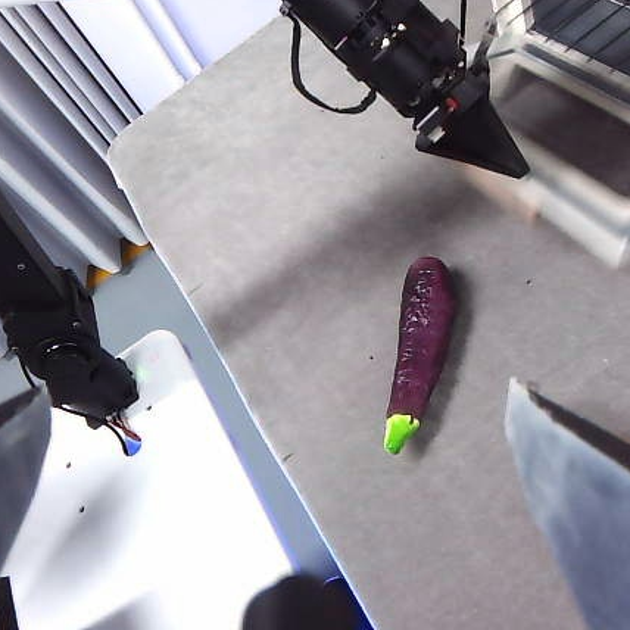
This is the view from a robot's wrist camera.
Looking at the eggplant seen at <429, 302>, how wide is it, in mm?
~38 millimeters
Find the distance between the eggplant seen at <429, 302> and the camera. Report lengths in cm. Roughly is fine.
~53 centimeters
